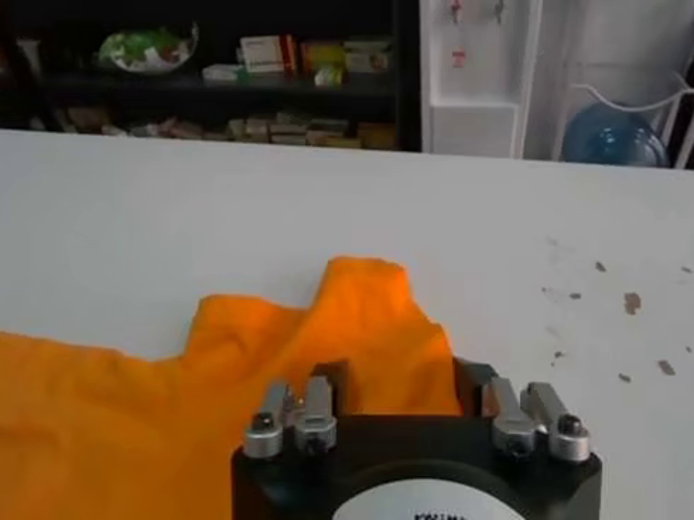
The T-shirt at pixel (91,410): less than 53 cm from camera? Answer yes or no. yes
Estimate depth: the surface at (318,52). approximately 158.8 cm
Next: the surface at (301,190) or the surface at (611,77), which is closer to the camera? the surface at (301,190)
